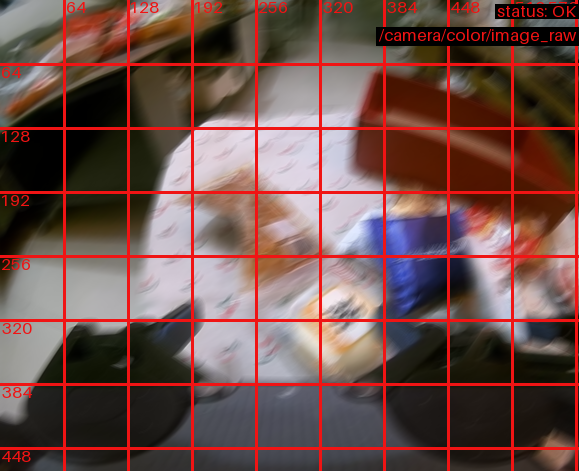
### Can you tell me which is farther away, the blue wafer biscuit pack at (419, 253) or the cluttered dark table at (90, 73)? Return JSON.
{"answer": "cluttered dark table"}

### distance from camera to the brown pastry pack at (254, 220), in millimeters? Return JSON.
{"answer_mm": 203}

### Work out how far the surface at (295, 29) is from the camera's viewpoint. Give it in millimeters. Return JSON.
{"answer_mm": 2297}

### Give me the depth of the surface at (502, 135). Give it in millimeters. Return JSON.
{"answer_mm": 313}

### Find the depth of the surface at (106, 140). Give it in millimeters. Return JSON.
{"answer_mm": 382}

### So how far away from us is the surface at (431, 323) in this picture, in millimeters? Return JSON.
{"answer_mm": 97}

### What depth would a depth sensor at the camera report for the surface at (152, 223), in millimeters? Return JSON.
{"answer_mm": 244}

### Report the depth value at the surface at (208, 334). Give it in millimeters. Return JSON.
{"answer_mm": 188}

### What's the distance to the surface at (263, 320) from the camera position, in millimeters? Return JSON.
{"answer_mm": 193}

